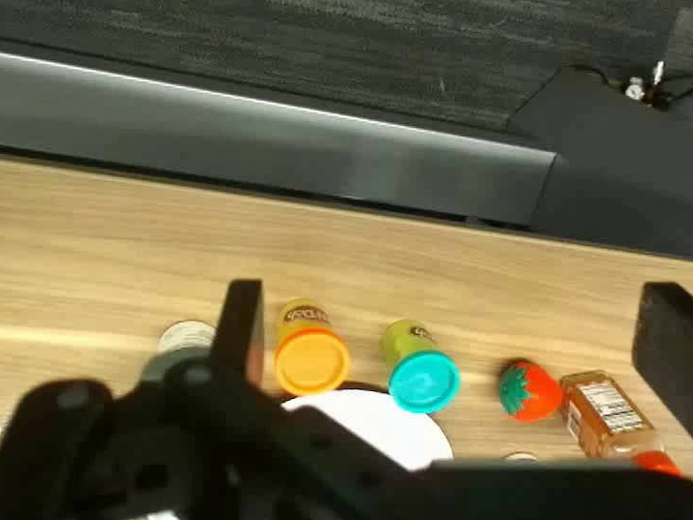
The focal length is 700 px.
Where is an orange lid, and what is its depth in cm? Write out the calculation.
Location: (311, 354)
Endpoints: (275, 361), (349, 361)
Apparent size = 349 - 275 = 74 px
Actual size ~ 5.0 cm
Depth = focal length * actual size / apparent size = 700 * 5.0 / 74 = 47.3 cm
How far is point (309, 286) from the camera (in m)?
0.503
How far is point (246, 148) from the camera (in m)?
1.244
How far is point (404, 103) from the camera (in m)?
1.615
